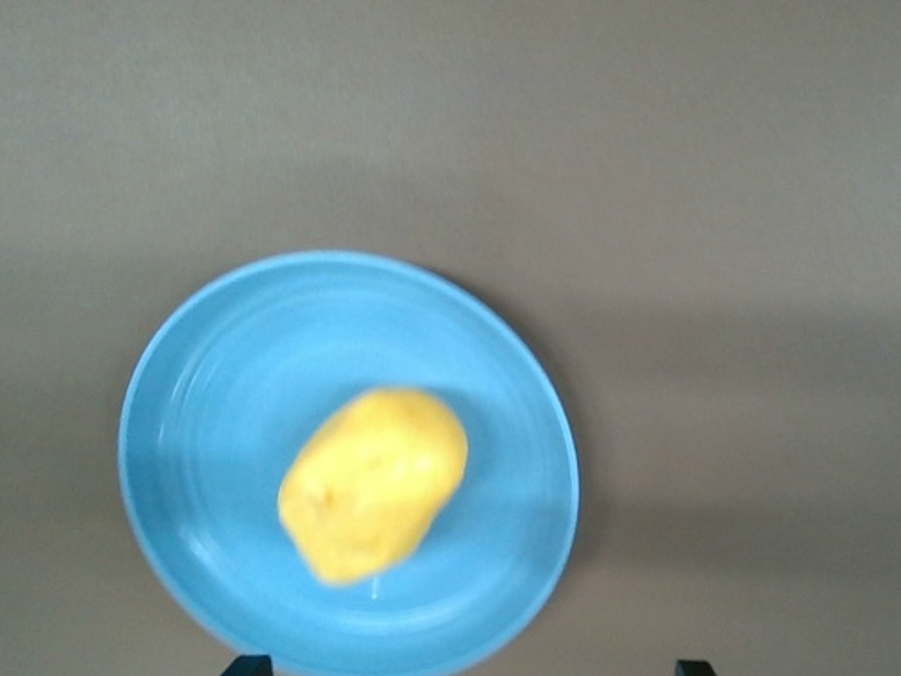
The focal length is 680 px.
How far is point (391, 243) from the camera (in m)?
0.29
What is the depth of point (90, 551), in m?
0.34
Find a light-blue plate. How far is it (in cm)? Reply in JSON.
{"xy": [296, 333], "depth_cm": 29.0}
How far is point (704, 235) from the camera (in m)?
0.28
